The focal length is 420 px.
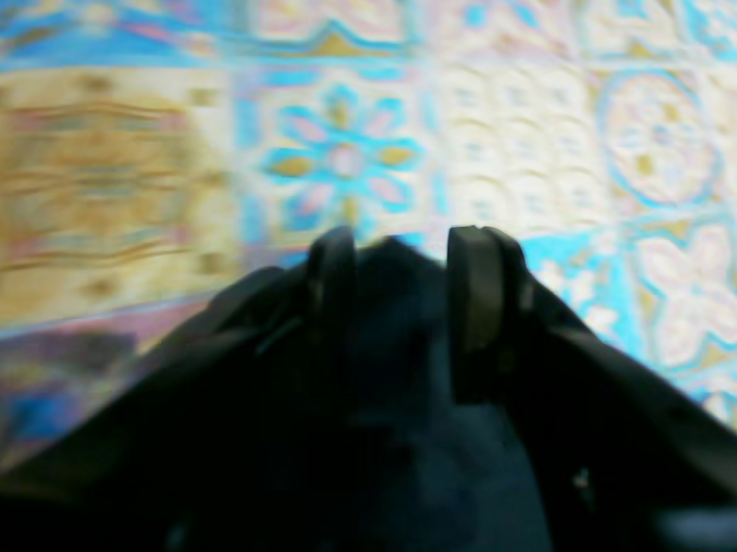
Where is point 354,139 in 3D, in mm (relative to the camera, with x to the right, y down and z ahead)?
(-5, -59, 182)

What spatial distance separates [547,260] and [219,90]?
0.522ft

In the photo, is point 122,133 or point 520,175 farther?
point 520,175

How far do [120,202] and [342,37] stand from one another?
11.5 cm

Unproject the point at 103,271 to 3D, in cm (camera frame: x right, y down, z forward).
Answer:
(-8.9, -0.2, 15.2)

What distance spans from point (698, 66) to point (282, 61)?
0.253m

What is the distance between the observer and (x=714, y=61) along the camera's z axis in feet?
0.800

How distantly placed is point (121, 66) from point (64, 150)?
0.128 ft

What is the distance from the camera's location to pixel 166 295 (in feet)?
0.507

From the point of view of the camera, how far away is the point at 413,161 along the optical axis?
0.186 meters

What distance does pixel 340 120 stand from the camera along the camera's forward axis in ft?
0.597

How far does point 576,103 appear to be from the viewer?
0.212 metres

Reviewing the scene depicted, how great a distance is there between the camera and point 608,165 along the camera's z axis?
0.687ft

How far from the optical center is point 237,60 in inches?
6.98

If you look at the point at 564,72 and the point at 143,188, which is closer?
the point at 143,188

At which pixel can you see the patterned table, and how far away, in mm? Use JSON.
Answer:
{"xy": [644, 152], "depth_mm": 216}

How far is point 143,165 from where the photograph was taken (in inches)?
6.38
